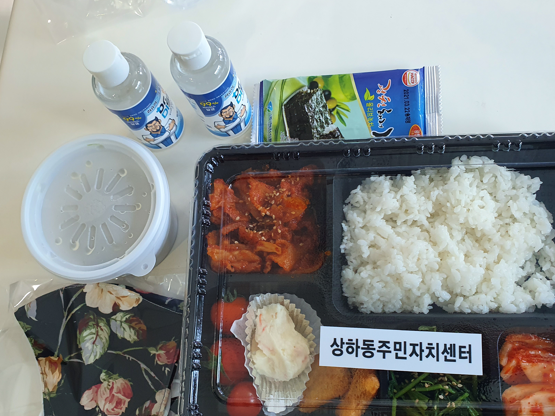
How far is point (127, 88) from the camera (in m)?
0.355
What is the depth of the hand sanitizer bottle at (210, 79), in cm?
37.2
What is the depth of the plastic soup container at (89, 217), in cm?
38.6
